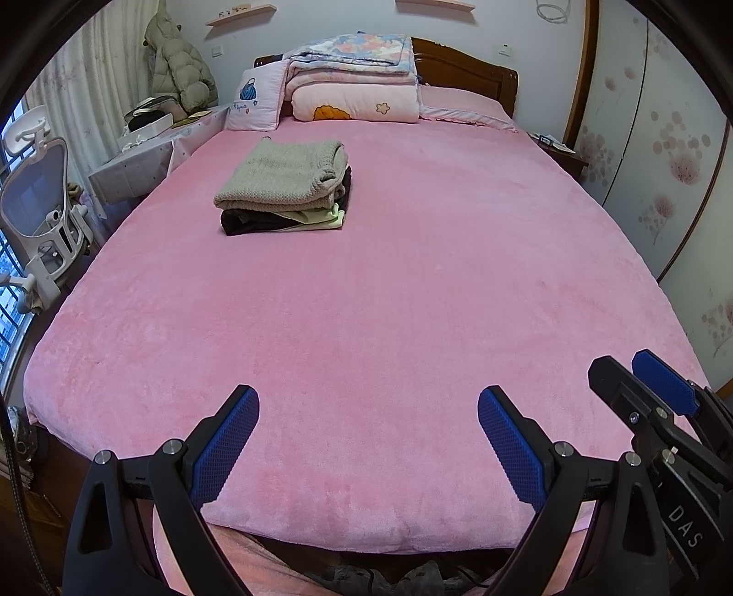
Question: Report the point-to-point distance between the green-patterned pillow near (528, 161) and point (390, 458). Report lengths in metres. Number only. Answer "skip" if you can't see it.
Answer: skip

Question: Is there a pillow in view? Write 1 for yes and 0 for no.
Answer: 1

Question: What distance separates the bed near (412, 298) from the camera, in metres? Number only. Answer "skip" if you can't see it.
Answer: 0.433

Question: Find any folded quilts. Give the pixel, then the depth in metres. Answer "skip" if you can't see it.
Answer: (355, 80), 1.003 m

